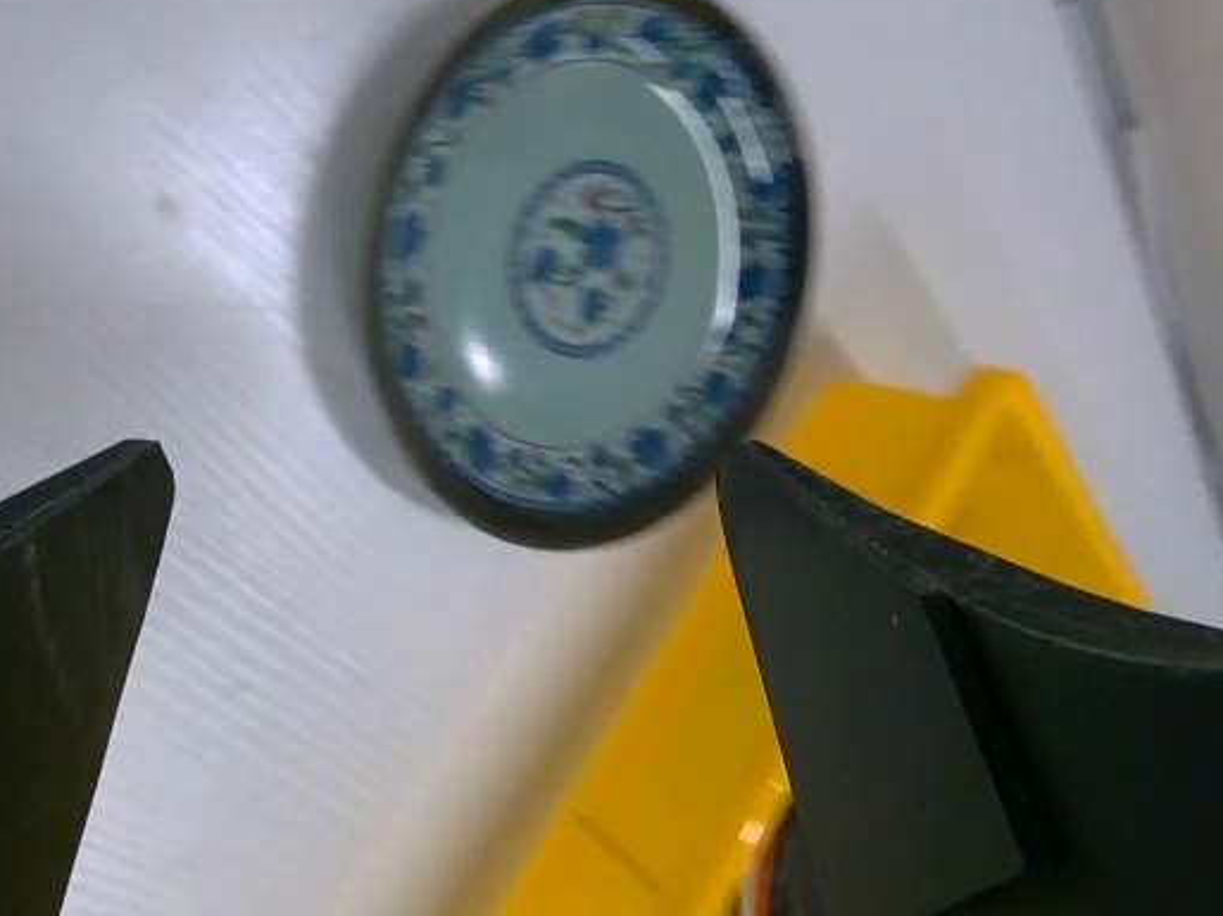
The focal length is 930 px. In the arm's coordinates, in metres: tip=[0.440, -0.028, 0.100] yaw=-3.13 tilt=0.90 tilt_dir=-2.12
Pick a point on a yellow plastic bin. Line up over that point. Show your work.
Yellow plastic bin: pixel (655, 831)
Spot straight below the gripper: (270, 387)
Gap right in the image: about 0.100 m
Gap up in the image: about -0.139 m
Image right, in the arm's axes = (cos(yaw), sin(yaw)) = (cos(-3.13), sin(-3.13)) = (-1.000, -0.012)
Image up, in the arm's axes = (-sin(yaw), cos(yaw)) = (0.012, -1.000)
Move = gap right * image right + gap up * image up = 0.100 * (-1.000, -0.012) + (-0.139) * (0.012, -1.000) = (-0.102, 0.138) m
New position = tip + move = (0.440, -0.028) + (-0.102, 0.138) = (0.338, 0.110) m
Distance to move = sqrt((-0.102)^2 + 0.138^2) = 0.172 m
Already lined up (within 0.02 m)? 0.172 >= 0.02, so no
